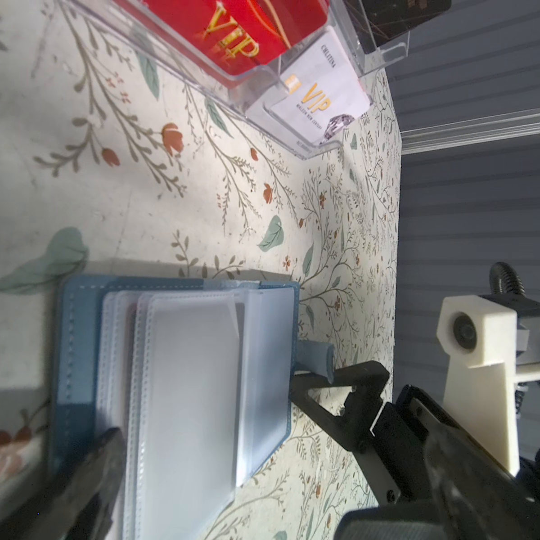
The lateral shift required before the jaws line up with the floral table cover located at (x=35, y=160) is 6.5 cm left.
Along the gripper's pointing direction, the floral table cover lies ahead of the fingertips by 2.8 cm.
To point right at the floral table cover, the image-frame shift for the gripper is up.
